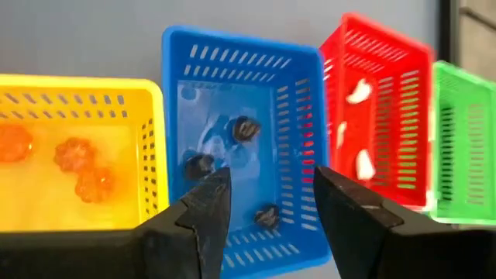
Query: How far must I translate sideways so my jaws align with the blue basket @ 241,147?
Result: 15mm to the left.
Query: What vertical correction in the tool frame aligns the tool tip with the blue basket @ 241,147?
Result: 25mm down.
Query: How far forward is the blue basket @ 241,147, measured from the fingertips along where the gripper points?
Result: 101mm.
